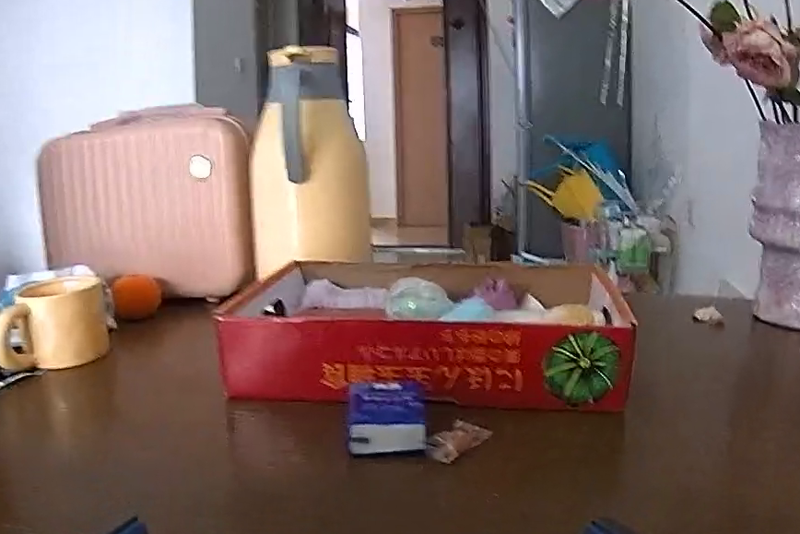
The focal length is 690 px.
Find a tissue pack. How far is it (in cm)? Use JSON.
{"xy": [384, 419], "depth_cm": 45.3}
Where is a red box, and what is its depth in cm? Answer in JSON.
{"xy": [421, 367], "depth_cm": 52.1}
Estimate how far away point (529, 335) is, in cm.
49.6
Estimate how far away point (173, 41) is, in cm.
281.3
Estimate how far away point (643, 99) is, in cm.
267.0
